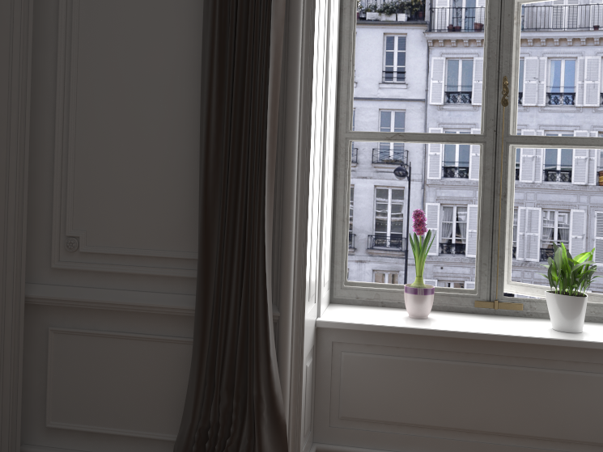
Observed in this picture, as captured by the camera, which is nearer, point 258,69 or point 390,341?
point 258,69

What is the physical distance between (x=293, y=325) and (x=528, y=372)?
39.3 inches

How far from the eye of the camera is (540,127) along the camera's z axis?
19.4 feet

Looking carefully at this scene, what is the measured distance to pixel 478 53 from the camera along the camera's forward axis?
597 cm

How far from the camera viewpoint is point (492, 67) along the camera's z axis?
3.19m

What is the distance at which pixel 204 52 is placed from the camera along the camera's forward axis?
2665 millimetres

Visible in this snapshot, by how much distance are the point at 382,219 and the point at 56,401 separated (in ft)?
12.3

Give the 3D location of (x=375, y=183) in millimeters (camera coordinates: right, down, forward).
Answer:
(638, -363, 6155)

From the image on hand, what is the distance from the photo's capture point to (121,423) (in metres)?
2.90

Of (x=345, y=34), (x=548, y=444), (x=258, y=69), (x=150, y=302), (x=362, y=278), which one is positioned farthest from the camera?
(x=362, y=278)

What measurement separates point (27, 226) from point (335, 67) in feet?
4.91

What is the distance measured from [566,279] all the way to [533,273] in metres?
3.15

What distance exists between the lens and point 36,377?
2955mm

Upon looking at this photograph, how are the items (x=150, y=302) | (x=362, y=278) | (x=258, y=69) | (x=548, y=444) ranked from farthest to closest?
(x=362, y=278), (x=548, y=444), (x=150, y=302), (x=258, y=69)

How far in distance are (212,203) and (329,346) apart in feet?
2.85

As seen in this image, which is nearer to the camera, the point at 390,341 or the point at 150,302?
the point at 150,302

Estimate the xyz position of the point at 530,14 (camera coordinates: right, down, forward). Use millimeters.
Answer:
(1893, -1752, 5859)

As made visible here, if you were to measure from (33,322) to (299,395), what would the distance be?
1128 mm

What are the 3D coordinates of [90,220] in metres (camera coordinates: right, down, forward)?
(-0.85, -0.02, 2.86)

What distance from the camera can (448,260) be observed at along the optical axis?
20.2 feet

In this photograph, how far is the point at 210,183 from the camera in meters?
2.65

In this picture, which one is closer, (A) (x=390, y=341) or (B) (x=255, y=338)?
(B) (x=255, y=338)

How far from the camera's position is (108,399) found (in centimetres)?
290
